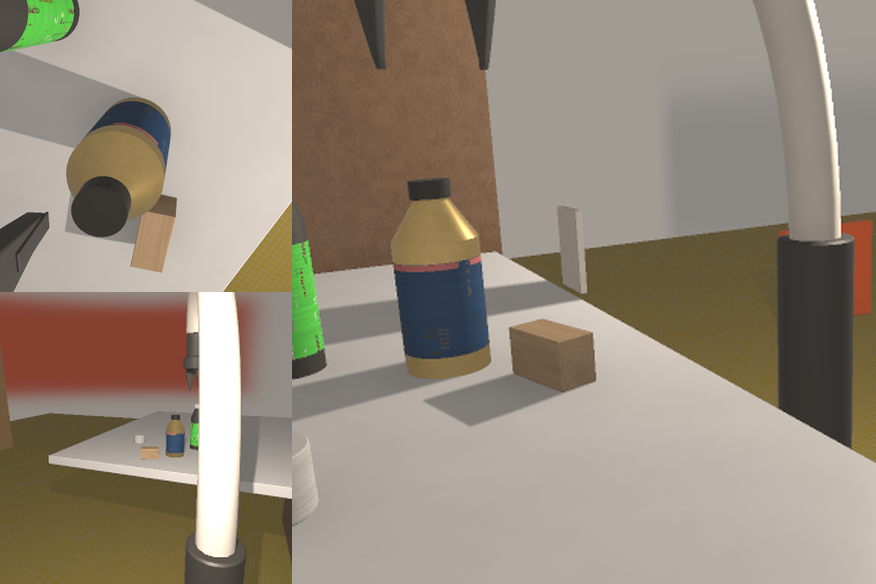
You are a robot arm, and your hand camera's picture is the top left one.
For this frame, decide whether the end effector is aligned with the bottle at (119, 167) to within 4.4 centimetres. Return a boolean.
False
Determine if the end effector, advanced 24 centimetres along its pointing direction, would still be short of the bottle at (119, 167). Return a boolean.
False
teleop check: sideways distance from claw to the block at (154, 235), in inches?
1.5 inches to the left.
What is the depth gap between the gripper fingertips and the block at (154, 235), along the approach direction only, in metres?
Approximately 0.183 metres.
